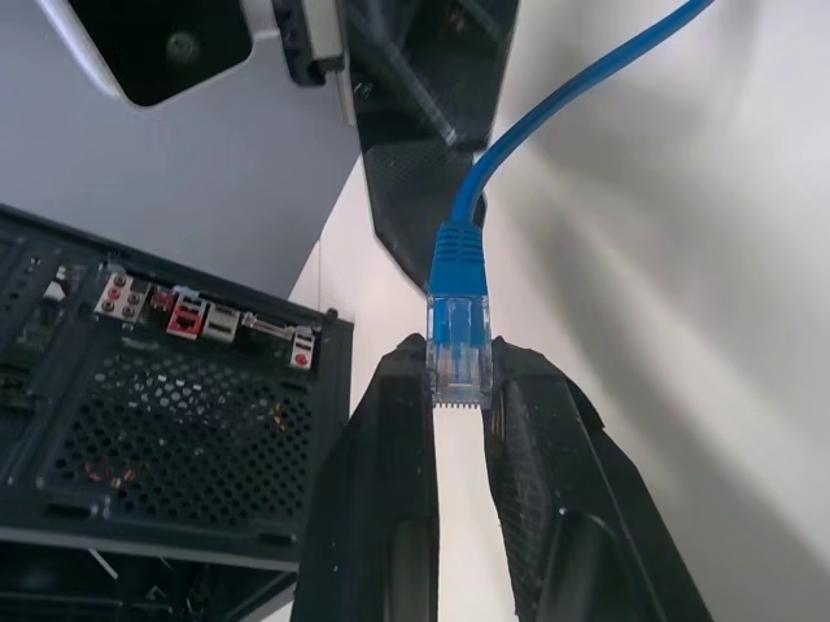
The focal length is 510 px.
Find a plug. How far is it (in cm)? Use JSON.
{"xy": [459, 350], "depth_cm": 8.6}
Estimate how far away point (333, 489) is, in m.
0.064
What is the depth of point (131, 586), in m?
0.523
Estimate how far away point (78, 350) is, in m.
0.287
